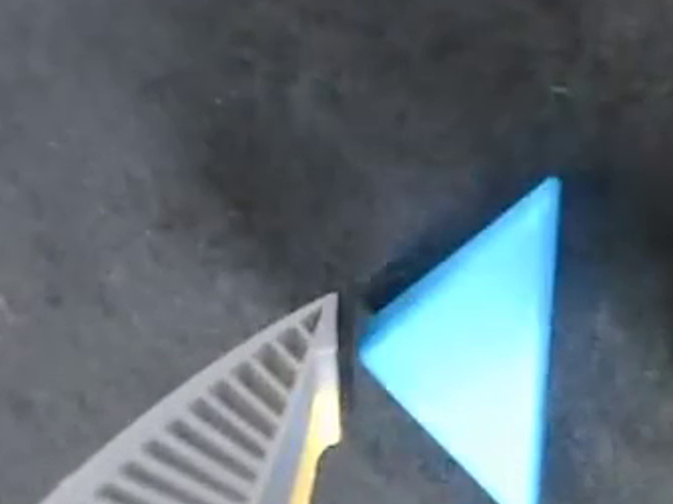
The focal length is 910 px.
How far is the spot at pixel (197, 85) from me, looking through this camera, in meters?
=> 0.120
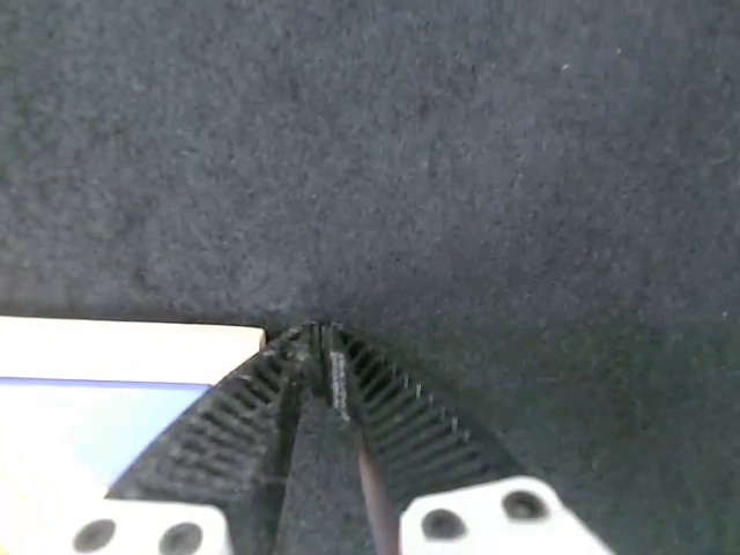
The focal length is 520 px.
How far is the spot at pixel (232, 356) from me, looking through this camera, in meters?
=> 0.118
